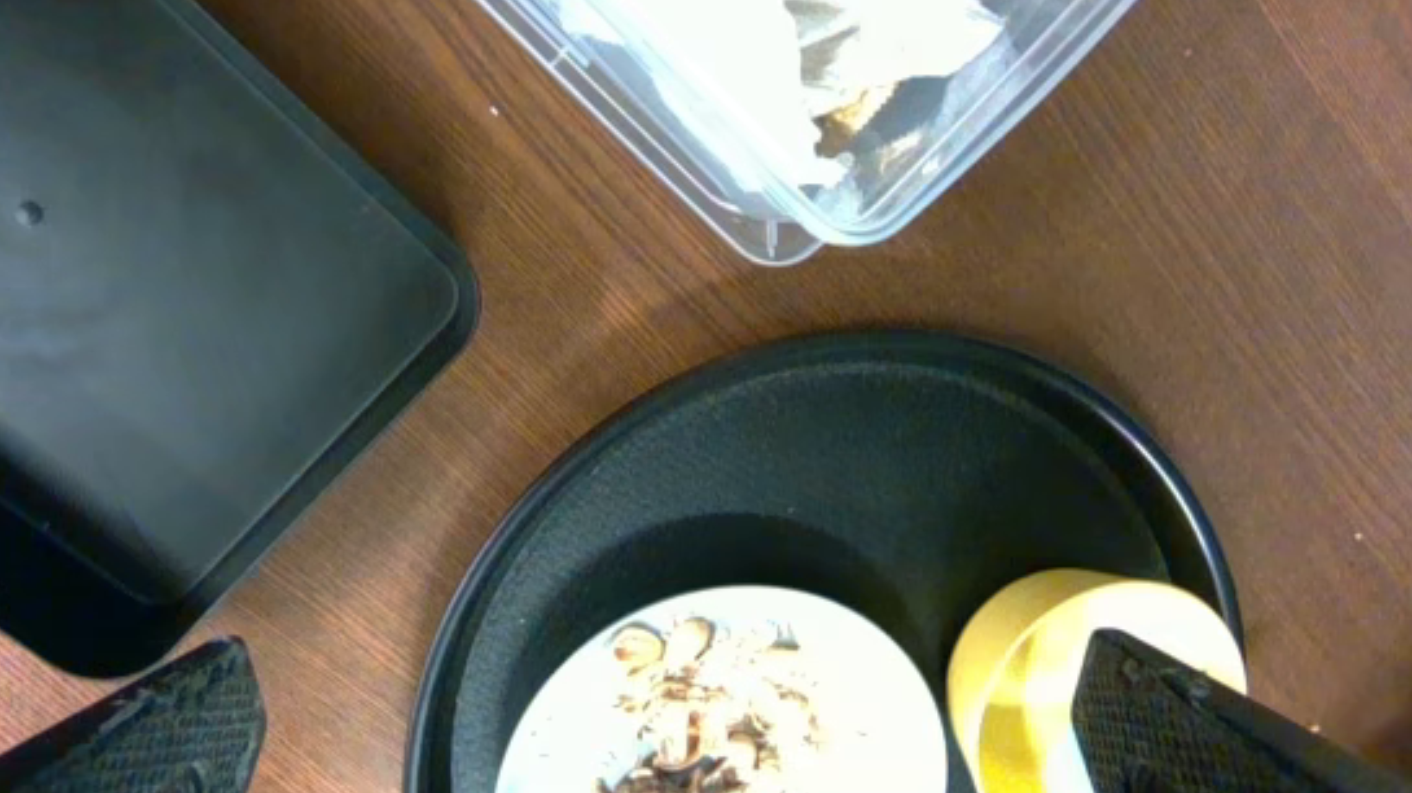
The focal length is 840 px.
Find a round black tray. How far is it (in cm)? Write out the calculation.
Pixel: (884, 470)
Endpoints: (432, 651), (1157, 446)
Size in pixels = sqrt((1157 - 432)^2 + (651 - 446)^2) = 753 px
Real size ≈ 30.6 cm
Distance from the camera = focal length * real size / size in pixels = 840 * 30.6 / 753 = 34.1 cm
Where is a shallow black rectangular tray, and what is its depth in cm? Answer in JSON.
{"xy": [164, 304], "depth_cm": 29.2}
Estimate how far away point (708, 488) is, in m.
0.336
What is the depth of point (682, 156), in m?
0.317
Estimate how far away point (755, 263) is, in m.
0.330
